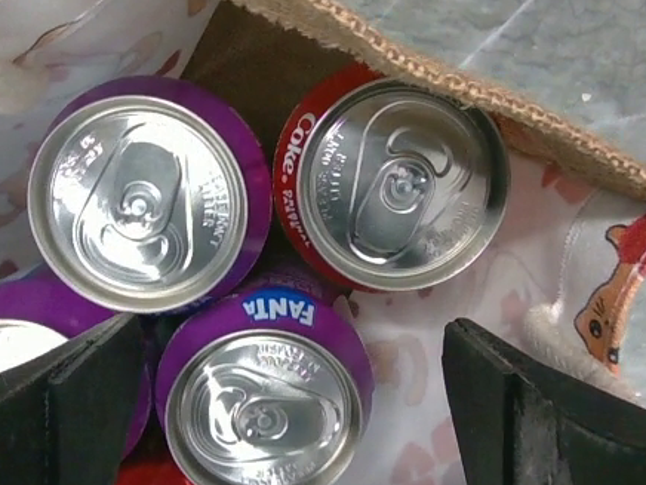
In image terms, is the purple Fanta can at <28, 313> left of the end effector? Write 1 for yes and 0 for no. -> 1
